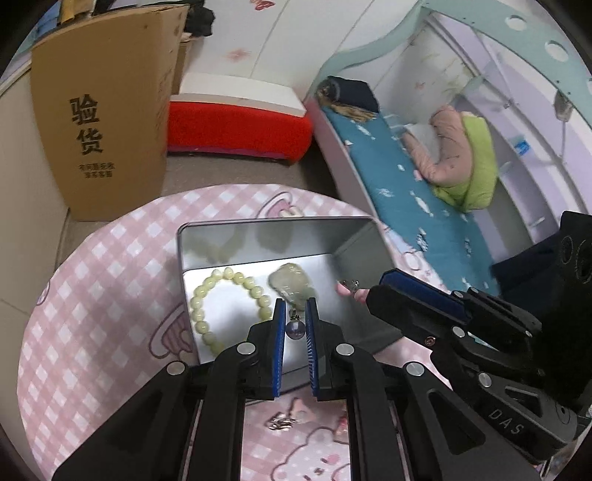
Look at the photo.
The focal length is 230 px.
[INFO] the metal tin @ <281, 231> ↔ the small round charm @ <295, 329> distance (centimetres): 6
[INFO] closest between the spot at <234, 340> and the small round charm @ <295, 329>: small round charm @ <295, 329>
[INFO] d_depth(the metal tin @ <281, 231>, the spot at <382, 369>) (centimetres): 8
